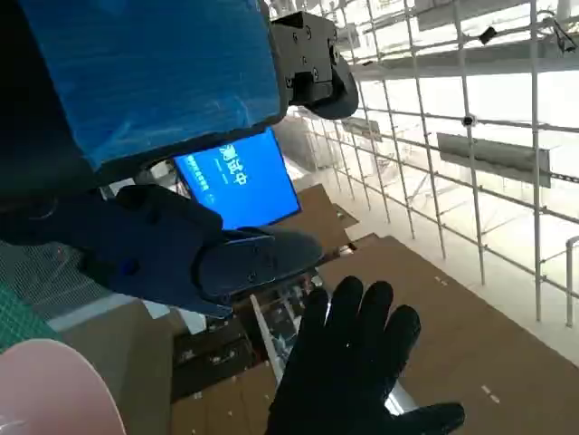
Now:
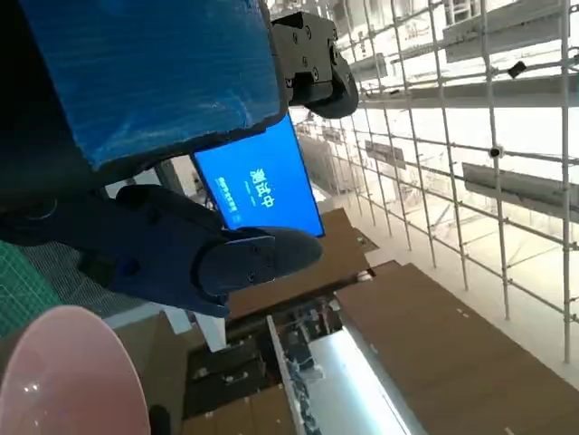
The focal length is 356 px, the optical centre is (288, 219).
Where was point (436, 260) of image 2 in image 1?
[414, 231]
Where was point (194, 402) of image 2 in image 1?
[181, 385]
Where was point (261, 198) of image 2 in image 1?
[234, 175]
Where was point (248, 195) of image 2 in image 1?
[219, 173]
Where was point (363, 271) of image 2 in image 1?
[344, 246]
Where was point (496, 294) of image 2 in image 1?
[472, 261]
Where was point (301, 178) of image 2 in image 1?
[274, 153]
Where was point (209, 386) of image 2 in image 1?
[195, 368]
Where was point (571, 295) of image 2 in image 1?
[541, 257]
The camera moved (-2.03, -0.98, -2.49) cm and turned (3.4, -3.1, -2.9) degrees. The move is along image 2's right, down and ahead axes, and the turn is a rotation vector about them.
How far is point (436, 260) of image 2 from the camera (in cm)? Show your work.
Match in image 1: (414, 231)
Lens distortion: small
Corrected for the turn = (414, 231) rotated by (-3.4, 3.1, 2.9) degrees = (435, 260)
Parallax in x = 435 - 436 = -1 px, too small to triangulate
Depth ≈ 426.6 cm
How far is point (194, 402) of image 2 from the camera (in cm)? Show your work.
Match in image 1: (181, 385)
Lens distortion: small
Corrected for the turn = (181, 385) rotated by (-3.4, 3.1, 2.9) degrees = (190, 403)
Parallax in x = 190 - 194 = -4 px, too small to triangulate
Depth ≈ 296.1 cm
